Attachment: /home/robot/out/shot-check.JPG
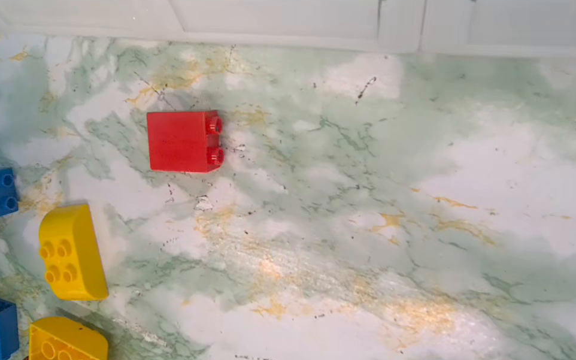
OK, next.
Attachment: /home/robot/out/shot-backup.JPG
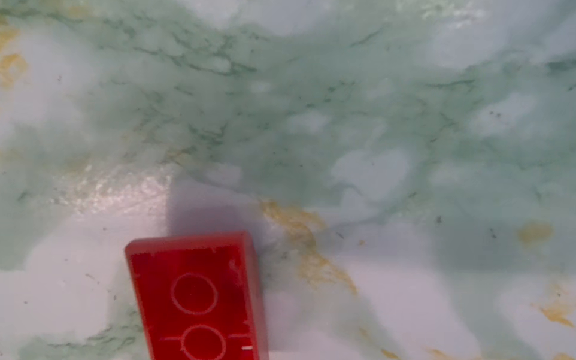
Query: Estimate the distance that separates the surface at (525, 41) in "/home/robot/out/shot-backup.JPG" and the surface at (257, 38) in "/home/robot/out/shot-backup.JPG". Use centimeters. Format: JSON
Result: {"result_cm": 6.7}
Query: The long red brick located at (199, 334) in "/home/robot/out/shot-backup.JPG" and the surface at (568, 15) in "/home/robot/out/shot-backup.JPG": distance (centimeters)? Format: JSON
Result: {"result_cm": 12.3}
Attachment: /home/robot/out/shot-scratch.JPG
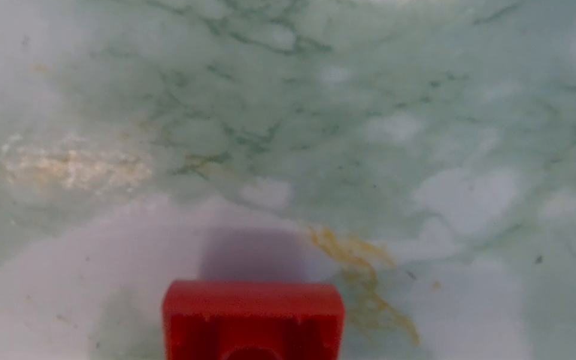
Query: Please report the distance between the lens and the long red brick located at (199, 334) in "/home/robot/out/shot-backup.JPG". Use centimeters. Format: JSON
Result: {"result_cm": 11.4}
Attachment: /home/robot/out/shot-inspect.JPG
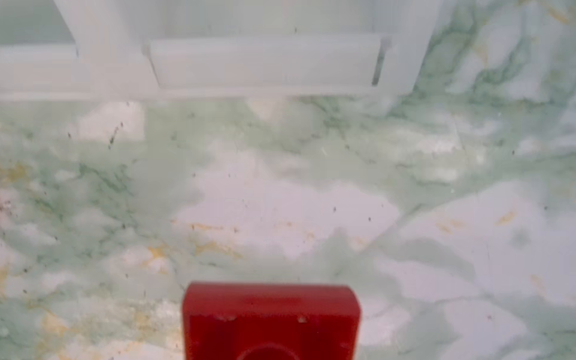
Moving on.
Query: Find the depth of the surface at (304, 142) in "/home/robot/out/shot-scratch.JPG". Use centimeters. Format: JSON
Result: {"result_cm": 8.2}
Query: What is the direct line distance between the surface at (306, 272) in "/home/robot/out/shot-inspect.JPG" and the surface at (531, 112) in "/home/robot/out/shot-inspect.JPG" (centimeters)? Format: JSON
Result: {"result_cm": 12.8}
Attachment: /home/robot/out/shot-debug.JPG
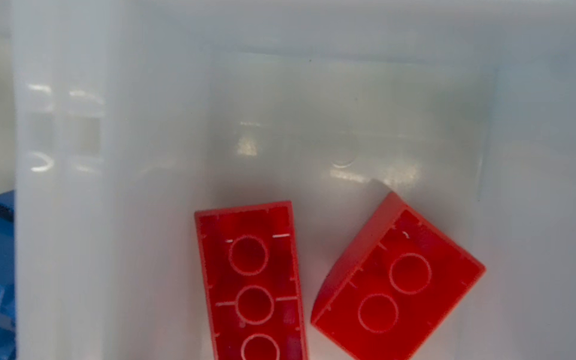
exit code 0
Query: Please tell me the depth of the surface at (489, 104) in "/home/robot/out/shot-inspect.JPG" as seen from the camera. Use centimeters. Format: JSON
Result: {"result_cm": 19.8}
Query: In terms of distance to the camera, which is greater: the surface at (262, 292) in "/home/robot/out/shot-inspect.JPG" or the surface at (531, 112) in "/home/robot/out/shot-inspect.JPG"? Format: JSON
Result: {"result": "surface at (531, 112) in \"/home/robot/out/shot-inspect.JPG\""}
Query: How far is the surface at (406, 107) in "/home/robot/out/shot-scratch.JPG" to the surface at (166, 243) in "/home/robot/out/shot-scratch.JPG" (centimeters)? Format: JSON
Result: {"result_cm": 5.7}
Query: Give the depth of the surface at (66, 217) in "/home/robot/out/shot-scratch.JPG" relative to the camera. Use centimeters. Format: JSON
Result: {"result_cm": 8.5}
